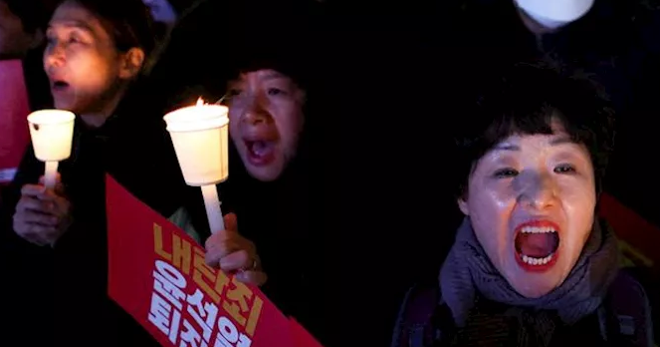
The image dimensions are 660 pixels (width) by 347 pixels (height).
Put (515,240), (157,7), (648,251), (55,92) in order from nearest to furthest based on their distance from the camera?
(515,240) < (648,251) < (55,92) < (157,7)

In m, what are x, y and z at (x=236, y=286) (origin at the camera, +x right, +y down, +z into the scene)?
(-0.23, 0.28, 2.21)

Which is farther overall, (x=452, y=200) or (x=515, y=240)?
(x=452, y=200)

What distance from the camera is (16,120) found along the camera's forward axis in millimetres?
3806

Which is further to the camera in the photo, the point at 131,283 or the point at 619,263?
the point at 131,283

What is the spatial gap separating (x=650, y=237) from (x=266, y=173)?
4.12 feet

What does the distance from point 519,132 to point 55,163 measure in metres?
1.69

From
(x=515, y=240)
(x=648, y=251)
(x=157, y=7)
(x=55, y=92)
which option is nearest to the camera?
(x=515, y=240)

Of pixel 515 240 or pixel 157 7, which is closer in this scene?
pixel 515 240

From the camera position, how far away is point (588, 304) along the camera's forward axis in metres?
2.09

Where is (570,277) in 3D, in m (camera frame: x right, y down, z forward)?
(0.59, 0.26, 2.11)

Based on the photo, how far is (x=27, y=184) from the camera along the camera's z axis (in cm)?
338

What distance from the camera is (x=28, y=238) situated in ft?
10.7

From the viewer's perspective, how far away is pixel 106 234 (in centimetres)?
343

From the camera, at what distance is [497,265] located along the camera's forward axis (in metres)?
2.19

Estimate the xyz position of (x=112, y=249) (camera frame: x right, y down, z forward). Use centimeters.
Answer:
(-64, 23, 275)

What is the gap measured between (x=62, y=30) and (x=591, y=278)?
2467 millimetres

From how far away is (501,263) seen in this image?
2.17m

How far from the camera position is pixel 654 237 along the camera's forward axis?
2.68 metres

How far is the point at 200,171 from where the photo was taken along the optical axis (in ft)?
7.08

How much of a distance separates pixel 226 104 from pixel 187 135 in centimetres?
81

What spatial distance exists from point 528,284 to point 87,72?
223 cm

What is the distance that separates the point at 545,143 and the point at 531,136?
4 centimetres
